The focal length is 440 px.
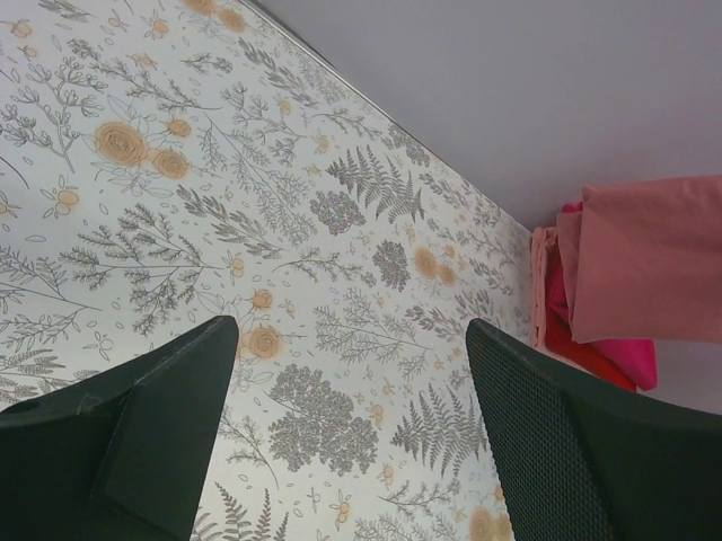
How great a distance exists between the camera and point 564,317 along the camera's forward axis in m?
0.67

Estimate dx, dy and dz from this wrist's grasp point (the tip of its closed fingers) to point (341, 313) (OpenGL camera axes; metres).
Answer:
(-0.010, -0.022, -0.304)

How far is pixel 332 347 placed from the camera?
435 mm

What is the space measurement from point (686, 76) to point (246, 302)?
0.55 metres

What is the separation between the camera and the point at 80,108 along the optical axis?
34.9cm

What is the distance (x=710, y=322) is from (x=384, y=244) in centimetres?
40.7

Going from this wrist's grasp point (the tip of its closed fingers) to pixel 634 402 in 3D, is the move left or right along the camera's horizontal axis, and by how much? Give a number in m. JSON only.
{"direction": "right", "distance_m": 0.052}

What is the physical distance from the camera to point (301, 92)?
0.51m

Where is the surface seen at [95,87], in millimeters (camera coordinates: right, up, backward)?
(-212, 155, -361)

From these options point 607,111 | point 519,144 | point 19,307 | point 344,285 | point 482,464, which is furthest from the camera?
point 519,144

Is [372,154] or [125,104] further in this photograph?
[372,154]

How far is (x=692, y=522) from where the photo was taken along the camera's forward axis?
0.06 m

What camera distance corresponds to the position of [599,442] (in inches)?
2.70

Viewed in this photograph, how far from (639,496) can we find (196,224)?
1.227 feet

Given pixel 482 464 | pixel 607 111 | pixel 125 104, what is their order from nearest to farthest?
pixel 125 104, pixel 482 464, pixel 607 111

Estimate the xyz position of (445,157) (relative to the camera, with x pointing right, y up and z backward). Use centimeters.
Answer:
(13.8, 17.4, -65.6)

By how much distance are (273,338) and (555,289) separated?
1.505ft

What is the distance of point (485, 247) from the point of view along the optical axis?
0.66 m

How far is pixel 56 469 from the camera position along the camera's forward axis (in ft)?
0.20

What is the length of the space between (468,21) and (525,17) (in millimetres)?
59

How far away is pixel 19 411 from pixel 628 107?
2.168ft

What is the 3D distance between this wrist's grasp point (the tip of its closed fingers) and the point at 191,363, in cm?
5.5

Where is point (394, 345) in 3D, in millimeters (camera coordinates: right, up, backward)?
(46, -78, -487)

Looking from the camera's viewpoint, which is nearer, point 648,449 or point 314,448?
point 648,449

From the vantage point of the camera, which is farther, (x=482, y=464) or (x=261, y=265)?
(x=482, y=464)

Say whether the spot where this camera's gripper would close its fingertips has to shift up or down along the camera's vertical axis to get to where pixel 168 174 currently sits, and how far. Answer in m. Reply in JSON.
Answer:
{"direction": "up", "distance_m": 0.105}

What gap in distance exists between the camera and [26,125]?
12.66 inches
